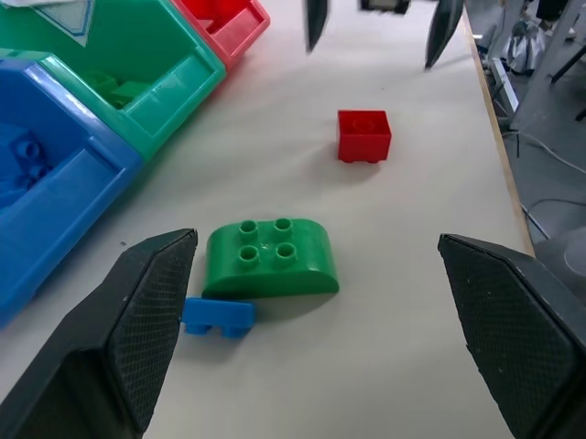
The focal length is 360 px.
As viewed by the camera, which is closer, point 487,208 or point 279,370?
point 279,370

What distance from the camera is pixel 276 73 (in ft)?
1.078

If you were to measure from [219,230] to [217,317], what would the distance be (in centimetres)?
4.5

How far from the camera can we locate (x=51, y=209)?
0.156 meters

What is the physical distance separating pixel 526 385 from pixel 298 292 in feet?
0.333

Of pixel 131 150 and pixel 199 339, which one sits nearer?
pixel 199 339

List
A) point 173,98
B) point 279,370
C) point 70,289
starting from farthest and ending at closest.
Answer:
point 173,98, point 70,289, point 279,370

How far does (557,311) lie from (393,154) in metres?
0.180

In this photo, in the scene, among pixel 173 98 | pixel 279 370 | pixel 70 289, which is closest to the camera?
pixel 279 370

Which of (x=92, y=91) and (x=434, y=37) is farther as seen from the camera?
(x=434, y=37)

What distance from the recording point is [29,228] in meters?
0.148

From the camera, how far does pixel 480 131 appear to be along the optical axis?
0.809ft

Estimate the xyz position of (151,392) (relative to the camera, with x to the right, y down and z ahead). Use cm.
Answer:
(-2.7, 3.4, 7.0)

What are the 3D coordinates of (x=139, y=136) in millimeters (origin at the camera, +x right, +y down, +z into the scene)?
(-85, -47, 200)

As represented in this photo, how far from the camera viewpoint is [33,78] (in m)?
0.165

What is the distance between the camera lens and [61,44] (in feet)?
0.940

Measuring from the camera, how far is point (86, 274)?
6.87 inches

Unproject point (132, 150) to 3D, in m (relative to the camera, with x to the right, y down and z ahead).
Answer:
(-0.085, -0.038, 0.192)

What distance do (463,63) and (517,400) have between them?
0.334 m

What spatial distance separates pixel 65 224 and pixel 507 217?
0.213m

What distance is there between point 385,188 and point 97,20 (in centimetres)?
25.0

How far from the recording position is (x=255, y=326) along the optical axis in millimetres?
150

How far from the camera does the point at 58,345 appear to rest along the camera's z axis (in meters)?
0.056
